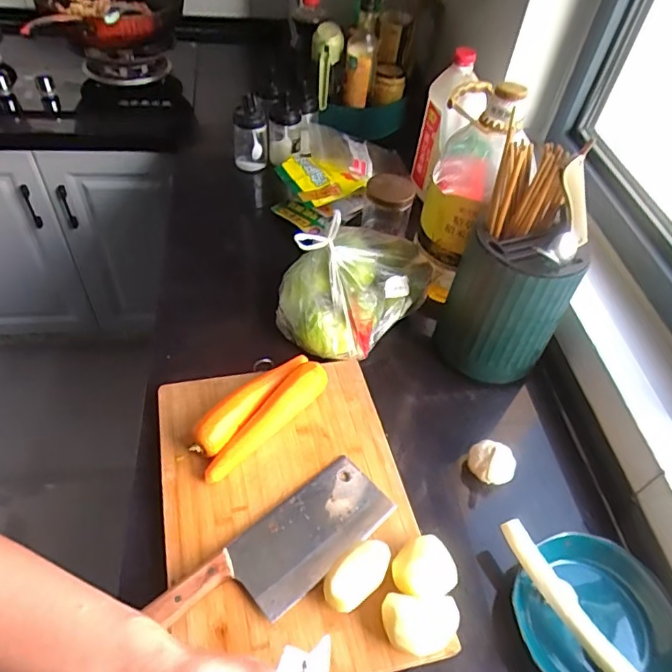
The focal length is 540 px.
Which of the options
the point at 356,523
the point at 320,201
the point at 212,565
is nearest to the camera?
the point at 212,565

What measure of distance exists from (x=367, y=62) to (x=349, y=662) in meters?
1.058

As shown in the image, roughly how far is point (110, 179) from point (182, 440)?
0.760m

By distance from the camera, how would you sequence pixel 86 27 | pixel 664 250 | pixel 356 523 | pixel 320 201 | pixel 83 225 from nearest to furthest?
pixel 356 523
pixel 664 250
pixel 320 201
pixel 86 27
pixel 83 225

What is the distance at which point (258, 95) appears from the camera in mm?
1083

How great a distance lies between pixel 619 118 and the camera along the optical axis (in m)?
0.963

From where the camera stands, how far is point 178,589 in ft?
1.670

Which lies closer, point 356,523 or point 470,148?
point 356,523

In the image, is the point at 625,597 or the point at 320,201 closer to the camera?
the point at 625,597

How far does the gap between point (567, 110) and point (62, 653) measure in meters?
1.054

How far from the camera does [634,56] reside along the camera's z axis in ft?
2.961

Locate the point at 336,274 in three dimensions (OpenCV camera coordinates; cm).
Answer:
(0.0, -8.3, 71.8)

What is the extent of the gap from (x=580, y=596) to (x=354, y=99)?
0.974 meters

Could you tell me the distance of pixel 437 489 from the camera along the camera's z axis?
682mm

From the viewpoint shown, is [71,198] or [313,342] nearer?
[313,342]

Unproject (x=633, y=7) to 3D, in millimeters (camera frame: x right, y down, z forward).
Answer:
(477, -527, 859)

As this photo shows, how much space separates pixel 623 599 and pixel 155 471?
0.554 m

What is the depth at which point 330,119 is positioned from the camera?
3.725ft

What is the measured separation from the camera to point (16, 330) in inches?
56.74

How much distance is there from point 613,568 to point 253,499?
393mm

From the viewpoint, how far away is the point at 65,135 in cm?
108.9

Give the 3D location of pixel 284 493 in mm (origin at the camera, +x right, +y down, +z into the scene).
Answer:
(-59, 179, 610)

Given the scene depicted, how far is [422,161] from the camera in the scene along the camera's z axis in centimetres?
102.5
